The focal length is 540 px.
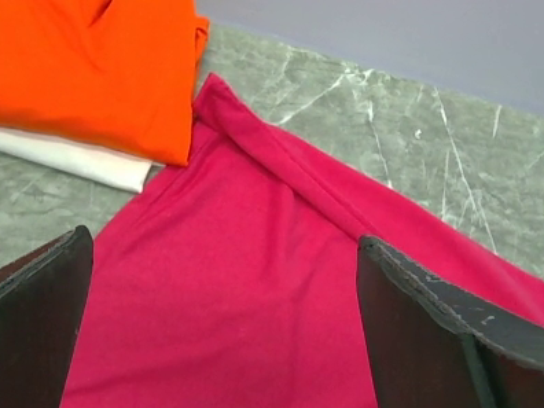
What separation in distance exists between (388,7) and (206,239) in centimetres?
34.2

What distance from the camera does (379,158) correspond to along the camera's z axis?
585 mm

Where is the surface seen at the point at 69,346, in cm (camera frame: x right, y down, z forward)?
(-5.0, 3.5, 13.1)

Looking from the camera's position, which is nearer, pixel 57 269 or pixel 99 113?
pixel 57 269

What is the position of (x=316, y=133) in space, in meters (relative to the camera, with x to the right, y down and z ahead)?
(0.047, -0.075, 0.577)

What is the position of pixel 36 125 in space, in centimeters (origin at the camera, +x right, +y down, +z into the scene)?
(-19.8, -6.6, 43.9)

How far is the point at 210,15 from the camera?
2.046ft

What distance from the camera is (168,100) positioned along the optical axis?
48.4 cm

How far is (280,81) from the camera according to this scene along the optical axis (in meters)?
0.602

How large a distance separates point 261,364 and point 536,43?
48.7 cm

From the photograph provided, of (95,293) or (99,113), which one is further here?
(99,113)

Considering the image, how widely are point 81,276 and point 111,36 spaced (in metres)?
0.424

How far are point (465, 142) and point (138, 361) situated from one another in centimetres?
44.9

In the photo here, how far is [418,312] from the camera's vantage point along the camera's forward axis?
99 millimetres

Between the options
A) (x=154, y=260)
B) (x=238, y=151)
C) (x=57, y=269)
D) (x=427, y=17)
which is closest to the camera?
(x=57, y=269)

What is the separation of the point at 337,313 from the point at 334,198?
111 millimetres

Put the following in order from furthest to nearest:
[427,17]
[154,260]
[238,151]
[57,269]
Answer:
[427,17] → [238,151] → [154,260] → [57,269]

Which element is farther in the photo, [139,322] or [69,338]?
[139,322]

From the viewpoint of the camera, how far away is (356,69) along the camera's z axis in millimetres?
652

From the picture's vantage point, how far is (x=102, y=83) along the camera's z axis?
0.464 m

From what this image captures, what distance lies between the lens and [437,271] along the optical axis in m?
0.523

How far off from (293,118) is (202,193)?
0.148 meters

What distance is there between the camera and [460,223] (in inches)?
22.50
